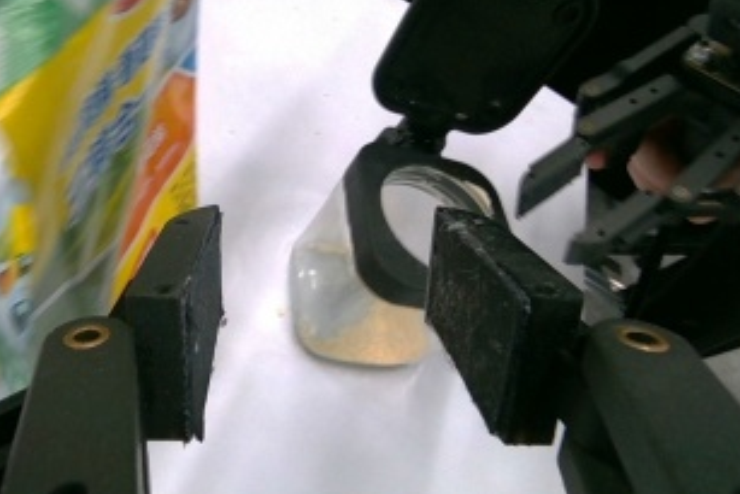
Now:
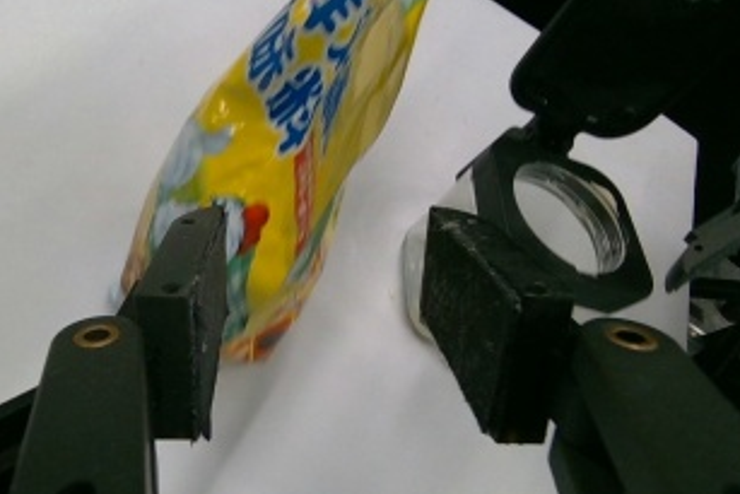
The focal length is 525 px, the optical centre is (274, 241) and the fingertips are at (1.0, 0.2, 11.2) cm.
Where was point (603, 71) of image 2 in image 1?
[463, 67]
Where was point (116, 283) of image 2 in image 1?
out of view
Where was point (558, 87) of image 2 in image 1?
[422, 87]
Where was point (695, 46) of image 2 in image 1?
[546, 38]
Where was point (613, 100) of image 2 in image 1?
[479, 95]
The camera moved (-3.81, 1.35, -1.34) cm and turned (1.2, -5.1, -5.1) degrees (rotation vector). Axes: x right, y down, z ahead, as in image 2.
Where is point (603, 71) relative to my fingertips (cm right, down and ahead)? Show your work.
In image 1: (463, 67)
Lens distortion: small
Corrected for the turn = (463, 67) rotated by (-1.2, 5.1, 5.1) degrees = (531, 93)
Disparity in x = 531 - 603 = -72 px
Pixels from centre = 531 - 274 = 257 px
Depth = (focal length * move right - pixels from centre * move ahead) / disparity = (525 * (-3.81) - 257 * (-1.34)) / (-72) = (-2000.25 - (-344.38)) / (-72) = -1655.87 / (-72) = 23.0 cm
Right of the camera ~ 14.5 cm
Down from the camera ~ -7.6 cm
From the fingertips = (right, down, depth) - fingertips = (14.5, -7.6, 23.0) - (1.0, 0.2, 11.2) = (13.5, -7.8, 11.8) cm
Between the fingers? no
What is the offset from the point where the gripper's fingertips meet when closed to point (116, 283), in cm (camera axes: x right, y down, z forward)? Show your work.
In image 1: out of view, so can't triangulate
Depth ~ 22.9 cm
Right of the camera = (x - centre x) * depth / focal length = (116 - 274) * 22.9 / 525 = -6.9 cm
Down from the camera = (y - centre y) * depth / focal length = (283 - 241) * 22.9 / 525 = 1.8 cm
From the fingertips = (right, down, depth) - fingertips = (-6.9, 1.8, 22.9) - (1.0, 0.2, 11.2) = (-7.9, 1.6, 11.7) cm
Between the fingers? no
